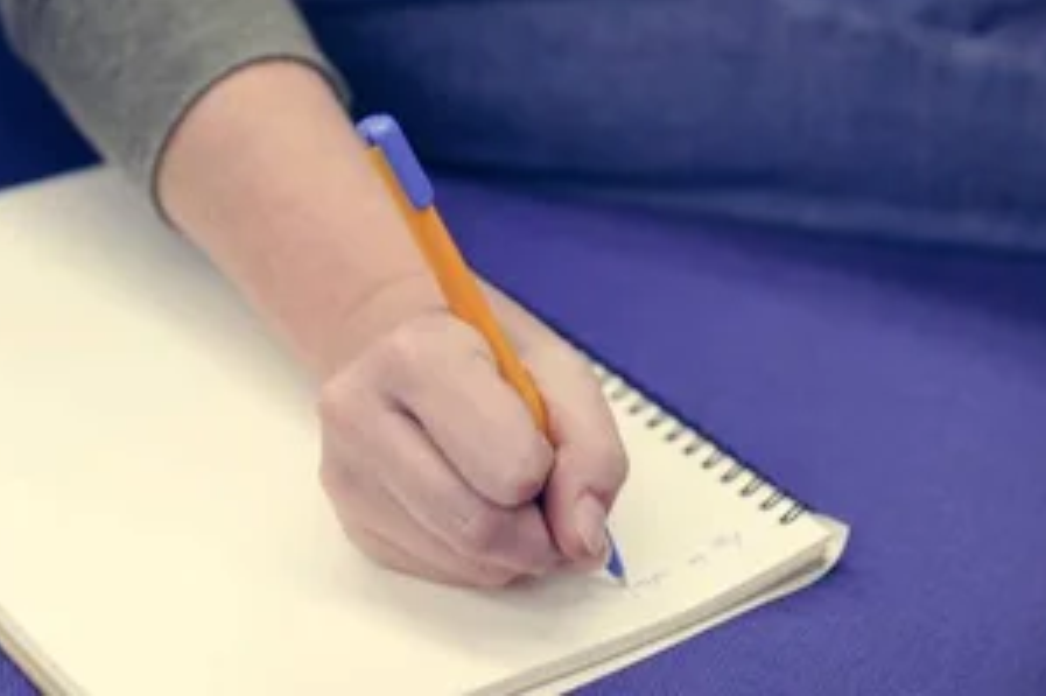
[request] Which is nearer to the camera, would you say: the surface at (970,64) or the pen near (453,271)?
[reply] the pen near (453,271)
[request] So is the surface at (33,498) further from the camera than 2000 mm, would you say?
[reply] no
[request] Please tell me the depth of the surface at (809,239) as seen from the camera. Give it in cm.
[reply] 114.8 cm
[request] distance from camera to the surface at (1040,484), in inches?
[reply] 40.6 in
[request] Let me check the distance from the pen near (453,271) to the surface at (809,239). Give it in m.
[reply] 0.250 m
